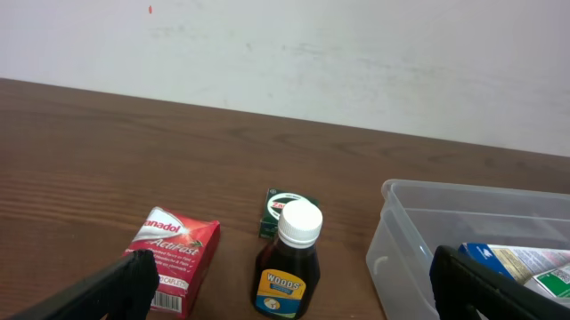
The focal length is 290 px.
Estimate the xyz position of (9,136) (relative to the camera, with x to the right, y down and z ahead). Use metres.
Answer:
(-0.390, -0.034, 0.401)

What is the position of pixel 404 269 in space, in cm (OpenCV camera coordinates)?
(9.5, 8.9, 23.4)

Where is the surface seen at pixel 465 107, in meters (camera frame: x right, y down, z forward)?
(0.369, -0.111, 0.596)

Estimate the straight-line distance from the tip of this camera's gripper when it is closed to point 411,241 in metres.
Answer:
0.164

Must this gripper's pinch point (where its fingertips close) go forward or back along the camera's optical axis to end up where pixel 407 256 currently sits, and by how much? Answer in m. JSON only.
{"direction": "forward", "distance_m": 0.134}

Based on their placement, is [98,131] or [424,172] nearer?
[98,131]

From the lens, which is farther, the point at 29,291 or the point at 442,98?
the point at 442,98

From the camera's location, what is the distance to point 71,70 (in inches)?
20.94

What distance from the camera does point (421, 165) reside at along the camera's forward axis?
0.538 meters

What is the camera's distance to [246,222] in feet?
1.114

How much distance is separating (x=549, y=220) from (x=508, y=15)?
1.242 feet

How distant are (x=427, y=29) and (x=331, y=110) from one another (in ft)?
0.729

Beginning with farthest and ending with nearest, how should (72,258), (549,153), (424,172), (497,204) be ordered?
(549,153)
(424,172)
(497,204)
(72,258)

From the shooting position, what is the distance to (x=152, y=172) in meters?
0.388

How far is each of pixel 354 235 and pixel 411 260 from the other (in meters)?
0.130

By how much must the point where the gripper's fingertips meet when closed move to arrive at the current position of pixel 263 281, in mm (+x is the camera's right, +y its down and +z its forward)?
(-18, 61, 131)

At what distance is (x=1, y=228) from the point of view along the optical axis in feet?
0.911

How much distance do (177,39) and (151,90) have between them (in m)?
0.114

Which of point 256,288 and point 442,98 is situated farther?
point 442,98

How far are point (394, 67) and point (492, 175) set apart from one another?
28.3cm

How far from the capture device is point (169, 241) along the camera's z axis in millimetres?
253

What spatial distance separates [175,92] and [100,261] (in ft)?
1.226

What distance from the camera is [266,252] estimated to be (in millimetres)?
225

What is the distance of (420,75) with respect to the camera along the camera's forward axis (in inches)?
21.93

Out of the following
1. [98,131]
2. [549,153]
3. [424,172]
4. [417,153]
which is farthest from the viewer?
[549,153]

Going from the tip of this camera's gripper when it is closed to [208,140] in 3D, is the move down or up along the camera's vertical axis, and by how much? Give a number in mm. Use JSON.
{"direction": "up", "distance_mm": 67}

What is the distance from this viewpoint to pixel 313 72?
1.794 feet
